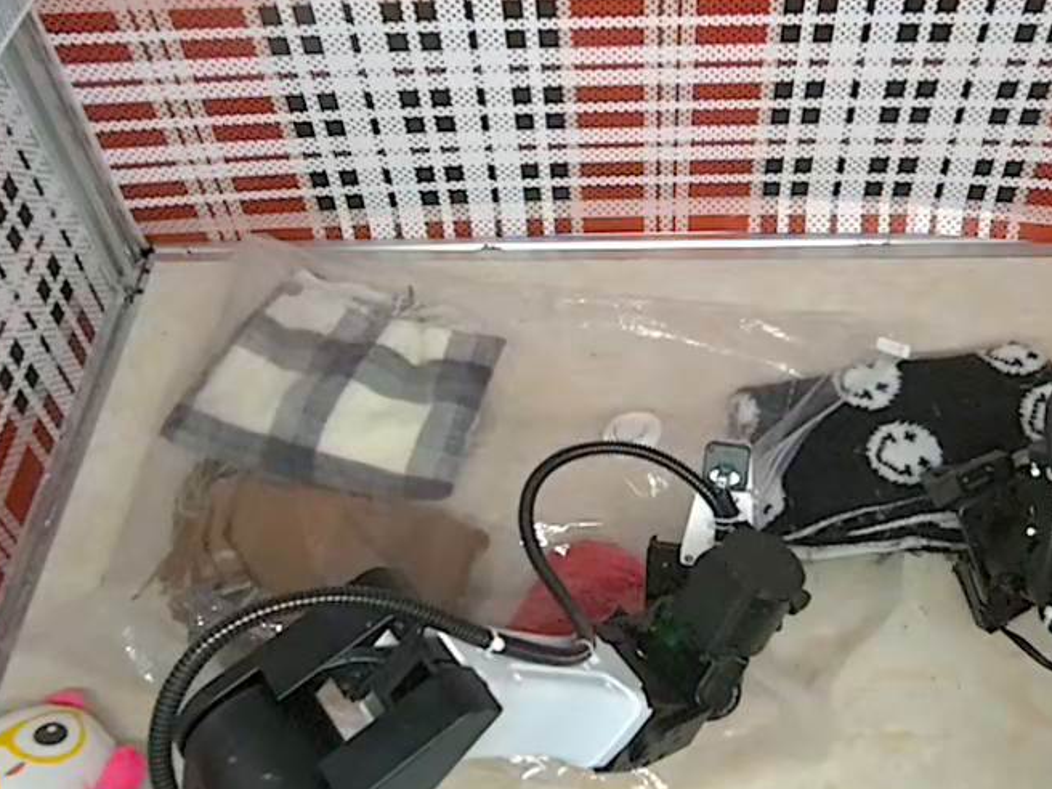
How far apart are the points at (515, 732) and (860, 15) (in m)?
0.754
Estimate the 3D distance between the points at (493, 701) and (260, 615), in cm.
10.8
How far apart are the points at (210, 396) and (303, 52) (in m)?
0.330
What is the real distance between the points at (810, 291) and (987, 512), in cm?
38.4
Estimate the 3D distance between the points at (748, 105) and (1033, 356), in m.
0.369
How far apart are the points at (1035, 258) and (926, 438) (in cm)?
36.2
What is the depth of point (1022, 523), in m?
0.869
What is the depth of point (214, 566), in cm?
93.3
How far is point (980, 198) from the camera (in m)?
1.258
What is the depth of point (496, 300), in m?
1.155
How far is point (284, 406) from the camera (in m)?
1.030
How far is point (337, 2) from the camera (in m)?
1.056
